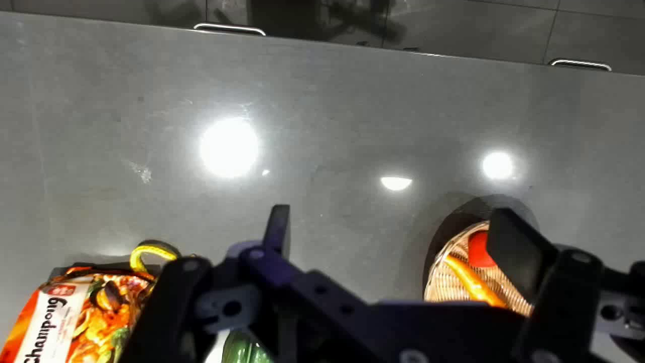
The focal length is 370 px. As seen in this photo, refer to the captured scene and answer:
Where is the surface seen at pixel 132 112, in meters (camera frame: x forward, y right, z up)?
(0.422, -0.217, 0.080)

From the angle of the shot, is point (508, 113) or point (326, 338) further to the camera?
point (508, 113)

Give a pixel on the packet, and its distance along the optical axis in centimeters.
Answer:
(66, 323), 43.2 centimeters

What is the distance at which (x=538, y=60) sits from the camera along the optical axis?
4.312ft

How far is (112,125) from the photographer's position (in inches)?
16.72

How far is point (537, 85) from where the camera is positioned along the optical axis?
450 millimetres

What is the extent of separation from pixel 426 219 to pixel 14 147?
19.87 inches

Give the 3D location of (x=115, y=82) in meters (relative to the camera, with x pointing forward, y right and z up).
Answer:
(0.410, -0.230, 0.111)

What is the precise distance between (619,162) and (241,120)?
49.6 centimetres

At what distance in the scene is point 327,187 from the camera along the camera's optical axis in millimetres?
468

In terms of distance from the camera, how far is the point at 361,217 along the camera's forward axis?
48.6cm

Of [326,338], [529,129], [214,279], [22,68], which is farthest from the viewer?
[529,129]

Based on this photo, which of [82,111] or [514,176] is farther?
[514,176]

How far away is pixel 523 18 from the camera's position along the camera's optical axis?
126.5 centimetres

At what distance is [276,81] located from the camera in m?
0.42

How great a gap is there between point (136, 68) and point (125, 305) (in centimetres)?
28.1

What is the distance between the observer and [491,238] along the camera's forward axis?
0.16m

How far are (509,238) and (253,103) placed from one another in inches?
13.54
